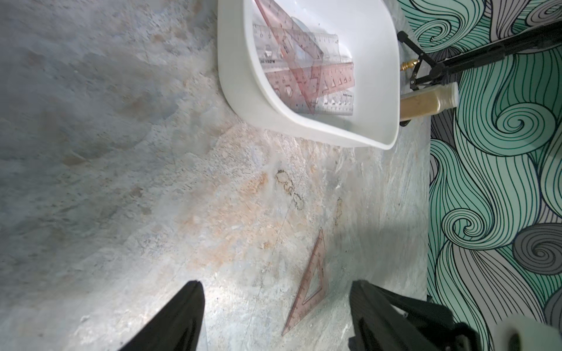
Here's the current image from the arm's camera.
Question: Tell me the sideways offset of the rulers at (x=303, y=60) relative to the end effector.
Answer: right 3.1 cm

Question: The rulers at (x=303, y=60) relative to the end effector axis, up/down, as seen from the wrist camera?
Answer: up 9.9 cm

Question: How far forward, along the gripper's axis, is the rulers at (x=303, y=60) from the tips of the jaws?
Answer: about 20.2 cm

